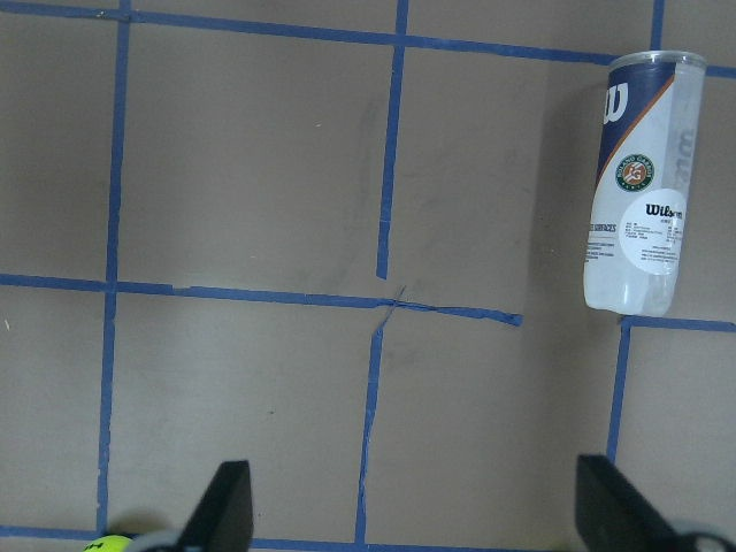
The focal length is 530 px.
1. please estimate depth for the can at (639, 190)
0.433 m
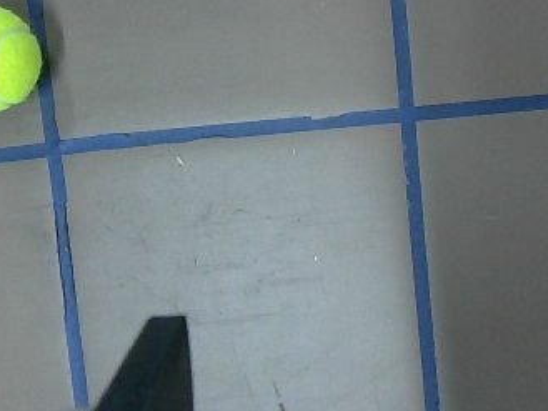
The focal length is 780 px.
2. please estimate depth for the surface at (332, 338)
0.533 m
